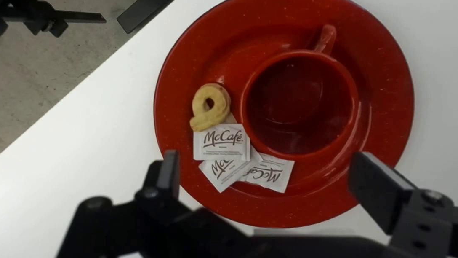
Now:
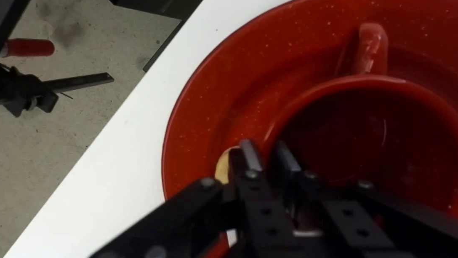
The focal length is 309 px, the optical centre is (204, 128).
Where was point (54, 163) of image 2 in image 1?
[10, 98]
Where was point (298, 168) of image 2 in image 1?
on the gripper
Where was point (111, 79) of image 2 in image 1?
[104, 20]
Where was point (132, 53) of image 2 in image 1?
[107, 0]
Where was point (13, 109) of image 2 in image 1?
[33, 28]
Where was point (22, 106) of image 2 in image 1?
[40, 26]
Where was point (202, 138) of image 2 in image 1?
[188, 73]
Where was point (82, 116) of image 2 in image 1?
[46, 55]
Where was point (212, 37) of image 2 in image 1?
[207, 1]
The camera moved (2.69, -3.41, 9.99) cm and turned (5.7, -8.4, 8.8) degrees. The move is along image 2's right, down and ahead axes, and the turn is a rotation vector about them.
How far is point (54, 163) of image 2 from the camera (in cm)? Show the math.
Match in image 1: (10, 98)
Lens distortion: small
Corrected for the turn = (10, 98) rotated by (-5.7, 8.4, -8.8) degrees = (68, 154)
Disparity in x = 68 − 54 = 14 px
Pixels from centre = 68 − 204 = -136 px
Depth = (focal length × move right − pixels from centre × move ahead) / disparity = (309 × 2.69 − (-136) × 9.99) / 14 = (831.21 − (-1358.64)) / 14 = 2189.85 / 14 = 156.4 cm
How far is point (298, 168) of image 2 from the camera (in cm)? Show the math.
Match in image 1: it moves with the camera, so can't triangulate
Depth by eye ≈ 13.7 cm
